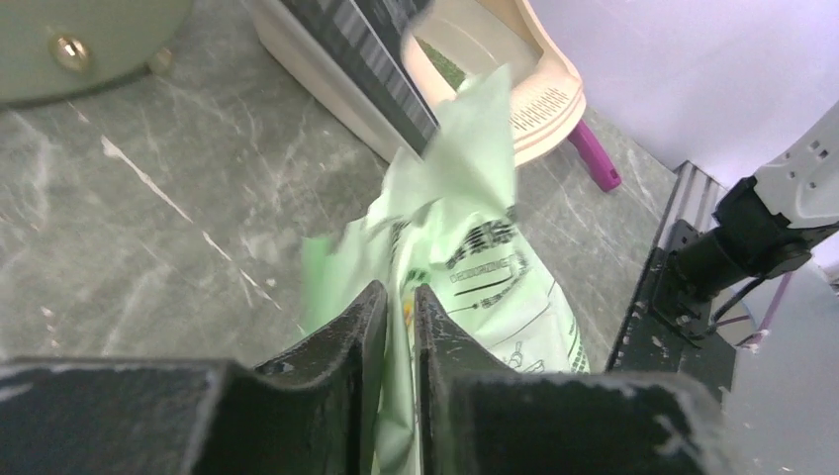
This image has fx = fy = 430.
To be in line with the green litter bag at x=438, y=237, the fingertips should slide 0.6 in right.
